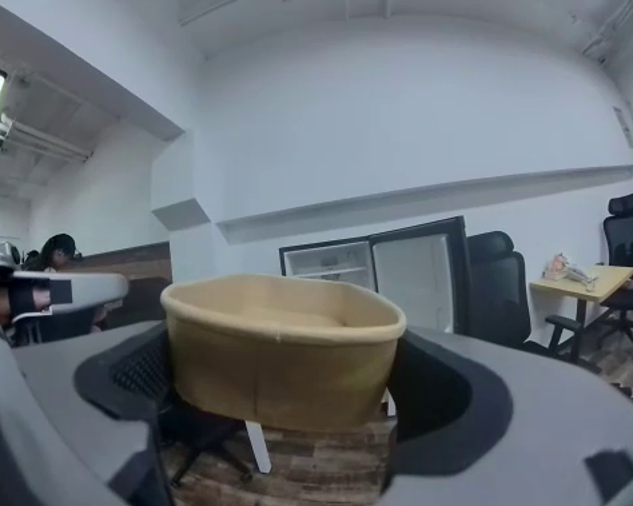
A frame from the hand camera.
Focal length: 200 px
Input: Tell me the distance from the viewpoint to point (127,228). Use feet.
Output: About 4.6 feet
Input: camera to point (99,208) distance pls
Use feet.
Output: About 4.8 feet
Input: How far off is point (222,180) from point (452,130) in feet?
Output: About 5.2 feet
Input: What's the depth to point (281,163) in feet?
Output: About 3.9 feet
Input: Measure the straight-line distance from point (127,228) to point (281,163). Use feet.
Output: About 5.3 feet
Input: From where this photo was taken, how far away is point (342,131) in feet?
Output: About 3.8 feet
